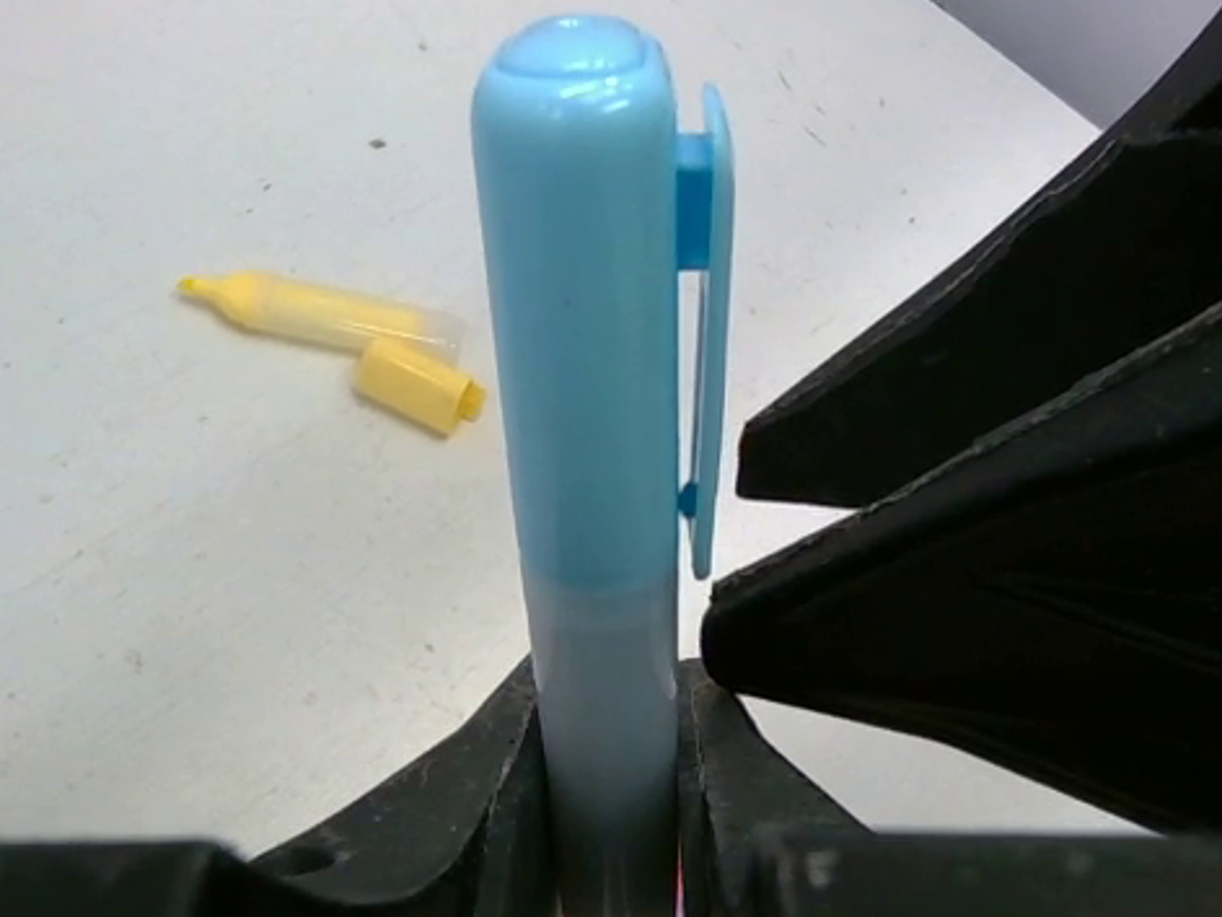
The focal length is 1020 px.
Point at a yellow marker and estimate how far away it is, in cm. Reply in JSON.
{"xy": [420, 387], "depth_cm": 36.9}
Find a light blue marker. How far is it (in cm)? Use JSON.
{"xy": [607, 203], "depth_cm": 6.7}
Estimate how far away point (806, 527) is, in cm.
41.1
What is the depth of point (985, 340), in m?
0.132
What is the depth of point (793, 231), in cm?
49.5
